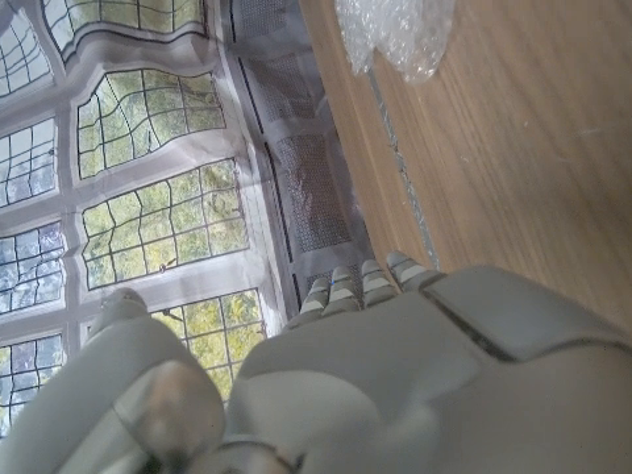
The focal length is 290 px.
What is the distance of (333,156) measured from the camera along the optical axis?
58.8cm

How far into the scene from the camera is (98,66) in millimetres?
553

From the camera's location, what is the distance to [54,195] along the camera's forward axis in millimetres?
579

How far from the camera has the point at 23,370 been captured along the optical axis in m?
0.523

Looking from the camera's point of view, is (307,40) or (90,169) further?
(307,40)

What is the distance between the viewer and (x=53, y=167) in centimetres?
58.6

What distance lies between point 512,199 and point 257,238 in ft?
1.317

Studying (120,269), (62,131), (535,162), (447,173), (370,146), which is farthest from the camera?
(62,131)

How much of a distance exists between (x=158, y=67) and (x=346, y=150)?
1.379 feet

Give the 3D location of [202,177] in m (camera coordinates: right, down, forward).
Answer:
(-0.212, -0.102, 0.526)

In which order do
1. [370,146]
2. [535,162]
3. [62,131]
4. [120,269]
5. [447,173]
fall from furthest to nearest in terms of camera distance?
[62,131], [120,269], [370,146], [447,173], [535,162]

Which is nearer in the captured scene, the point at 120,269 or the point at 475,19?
the point at 475,19

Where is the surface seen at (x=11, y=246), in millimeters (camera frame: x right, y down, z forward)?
(-678, 20, 584)

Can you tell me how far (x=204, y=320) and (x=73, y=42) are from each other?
61.3 centimetres

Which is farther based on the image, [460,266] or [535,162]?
[460,266]

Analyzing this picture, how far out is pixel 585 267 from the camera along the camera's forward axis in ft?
0.455

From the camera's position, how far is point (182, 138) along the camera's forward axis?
52.9cm

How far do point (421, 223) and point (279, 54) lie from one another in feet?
1.729

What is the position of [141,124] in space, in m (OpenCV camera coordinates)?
(-0.341, -0.202, 0.544)

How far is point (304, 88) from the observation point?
0.613 m

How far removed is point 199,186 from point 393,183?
0.350 m

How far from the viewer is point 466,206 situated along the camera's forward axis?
0.709 feet

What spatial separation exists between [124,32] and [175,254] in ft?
1.493
